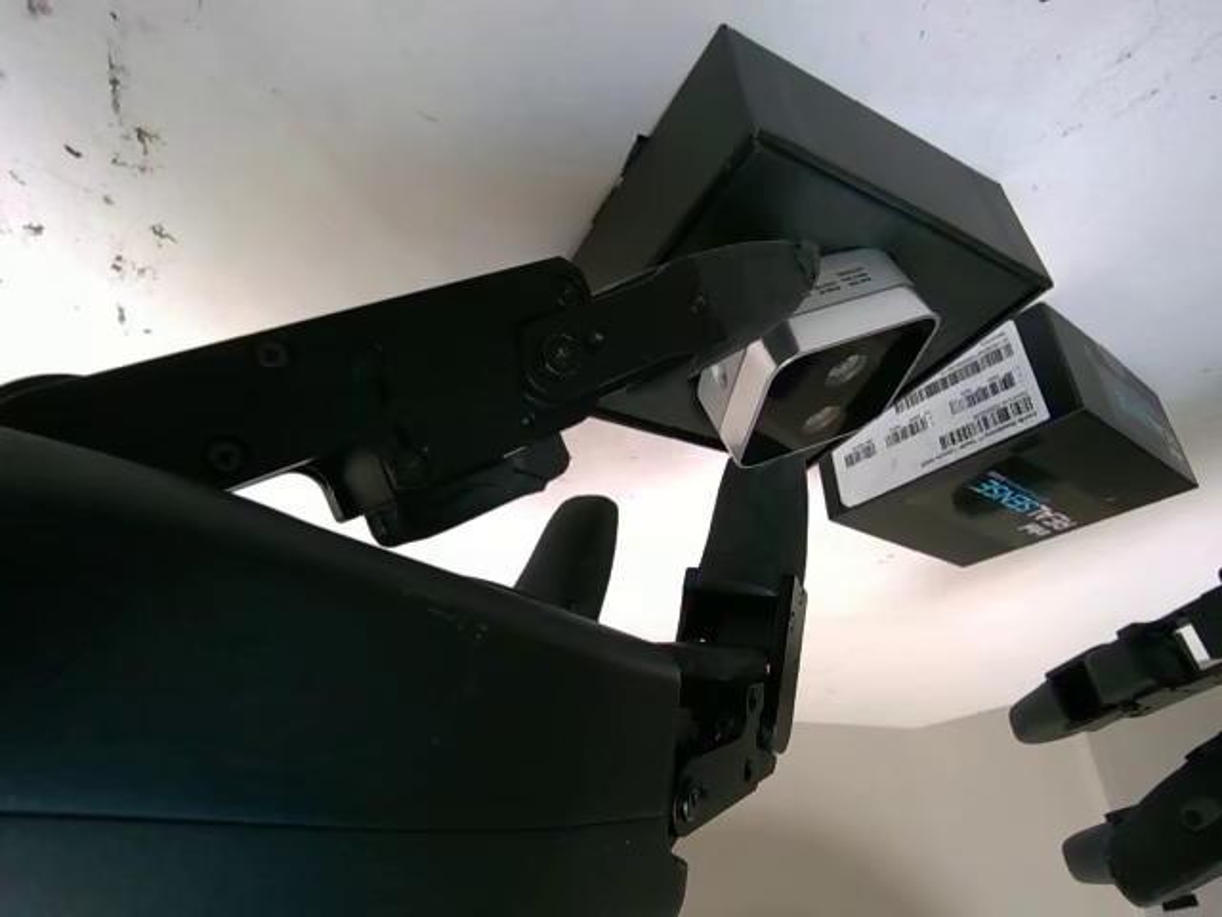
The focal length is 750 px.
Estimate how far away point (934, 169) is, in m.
0.168
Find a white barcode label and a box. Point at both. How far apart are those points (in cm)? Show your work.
White barcode label: at (986, 400), depth ≈ 23.2 cm
Box: at (1037, 440), depth ≈ 22.3 cm
Gap across the image ≈ 1.7 cm
Depth gap = 23.2 − 22.3 = 0.9 cm
Straight-line distance = √(gap across the image² + depth gap²) = √(1.7² + 0.9²) = 1.9 cm
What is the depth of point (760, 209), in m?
0.144
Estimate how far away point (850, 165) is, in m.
0.144
